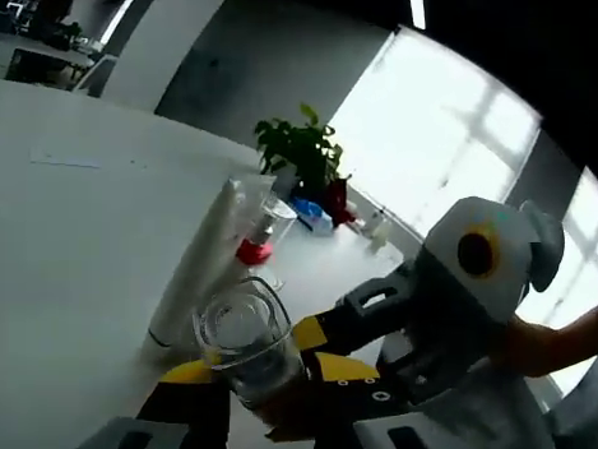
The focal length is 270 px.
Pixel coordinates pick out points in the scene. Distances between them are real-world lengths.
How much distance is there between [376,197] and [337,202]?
4.638ft

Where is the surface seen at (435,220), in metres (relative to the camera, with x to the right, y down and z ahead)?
(1.222, -0.047, 2.201)

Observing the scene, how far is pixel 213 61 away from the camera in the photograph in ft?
9.010

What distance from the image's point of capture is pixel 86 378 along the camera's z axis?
0.134 meters

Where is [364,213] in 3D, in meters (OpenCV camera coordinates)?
(0.576, -0.097, 2.350)

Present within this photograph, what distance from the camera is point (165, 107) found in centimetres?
299.0

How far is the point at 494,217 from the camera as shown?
0.116 metres

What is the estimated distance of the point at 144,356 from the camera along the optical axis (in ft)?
0.628

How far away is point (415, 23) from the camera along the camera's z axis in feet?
5.893

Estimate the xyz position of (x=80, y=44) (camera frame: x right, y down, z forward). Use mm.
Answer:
(-3371, -3007, 2521)

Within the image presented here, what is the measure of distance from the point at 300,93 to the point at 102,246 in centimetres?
262.2

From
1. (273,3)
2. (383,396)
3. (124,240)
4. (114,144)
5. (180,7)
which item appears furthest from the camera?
(273,3)

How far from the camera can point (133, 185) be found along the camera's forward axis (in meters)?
0.421

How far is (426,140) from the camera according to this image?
2176mm

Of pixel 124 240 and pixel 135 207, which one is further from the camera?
pixel 135 207

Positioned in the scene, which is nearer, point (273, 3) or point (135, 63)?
point (135, 63)

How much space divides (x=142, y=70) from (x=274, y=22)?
5.220ft

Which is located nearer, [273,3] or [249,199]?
[249,199]

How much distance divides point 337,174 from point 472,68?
2.208 metres

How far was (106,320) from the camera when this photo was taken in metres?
0.192

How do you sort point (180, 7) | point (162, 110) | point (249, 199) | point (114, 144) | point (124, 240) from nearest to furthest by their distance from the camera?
point (249, 199)
point (124, 240)
point (114, 144)
point (180, 7)
point (162, 110)

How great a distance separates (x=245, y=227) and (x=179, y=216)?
1.019ft

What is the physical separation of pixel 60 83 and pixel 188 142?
2.709 meters
